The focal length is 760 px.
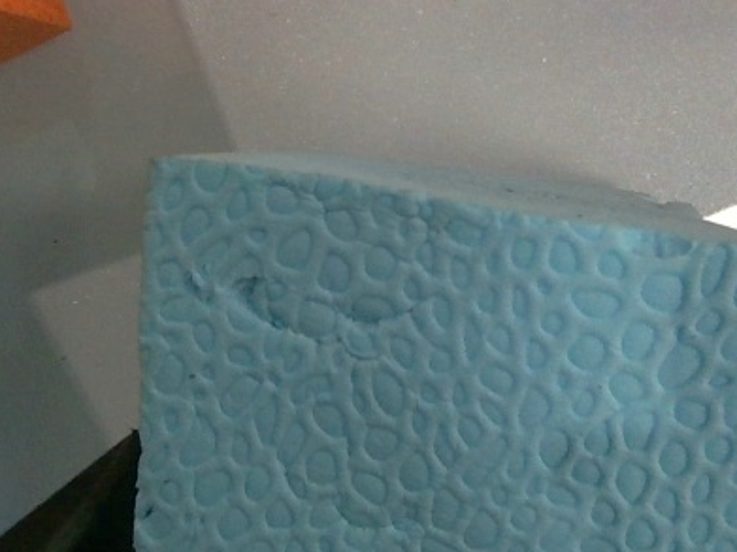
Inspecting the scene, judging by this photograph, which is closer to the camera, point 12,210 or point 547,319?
point 547,319

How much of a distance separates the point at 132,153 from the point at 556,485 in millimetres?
100

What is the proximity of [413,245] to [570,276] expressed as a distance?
0.014m

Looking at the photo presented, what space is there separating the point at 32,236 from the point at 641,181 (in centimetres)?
11.0

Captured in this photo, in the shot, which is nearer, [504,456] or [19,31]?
[504,456]

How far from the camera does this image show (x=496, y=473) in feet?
0.225

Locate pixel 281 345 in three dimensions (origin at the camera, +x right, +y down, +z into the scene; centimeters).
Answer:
(-0.8, 0.7, 7.0)

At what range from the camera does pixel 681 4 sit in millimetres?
122

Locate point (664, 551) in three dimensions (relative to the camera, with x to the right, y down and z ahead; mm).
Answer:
(27, 25, 67)

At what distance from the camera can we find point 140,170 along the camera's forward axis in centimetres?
13.7

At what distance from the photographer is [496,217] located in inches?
2.64

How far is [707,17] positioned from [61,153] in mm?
113

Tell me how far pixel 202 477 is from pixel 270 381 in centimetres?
1.2

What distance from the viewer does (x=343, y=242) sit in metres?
0.069

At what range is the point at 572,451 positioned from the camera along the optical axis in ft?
0.222

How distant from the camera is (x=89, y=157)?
13.7 cm

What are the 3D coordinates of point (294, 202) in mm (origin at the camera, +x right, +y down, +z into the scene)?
(-7, -7, 69)

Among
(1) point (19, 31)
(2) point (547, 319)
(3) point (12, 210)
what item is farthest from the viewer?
(3) point (12, 210)

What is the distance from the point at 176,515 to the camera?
7.3 centimetres

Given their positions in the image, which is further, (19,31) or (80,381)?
(80,381)

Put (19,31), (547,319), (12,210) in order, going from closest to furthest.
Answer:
(547,319), (19,31), (12,210)

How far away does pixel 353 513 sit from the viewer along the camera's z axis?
7.1cm
